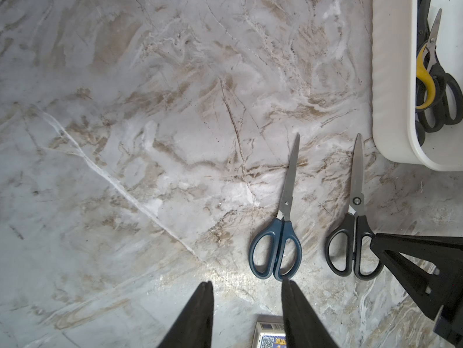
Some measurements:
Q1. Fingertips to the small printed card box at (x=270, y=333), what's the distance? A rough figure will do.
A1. Something like 7 in.

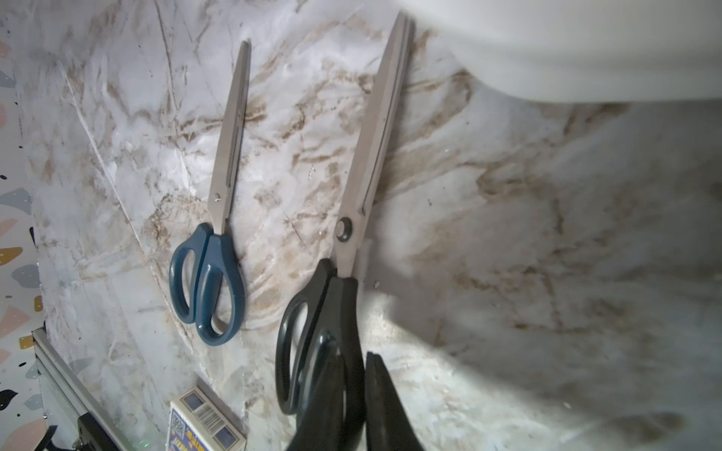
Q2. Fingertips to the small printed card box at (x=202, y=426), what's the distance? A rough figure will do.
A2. Something like 6 in.

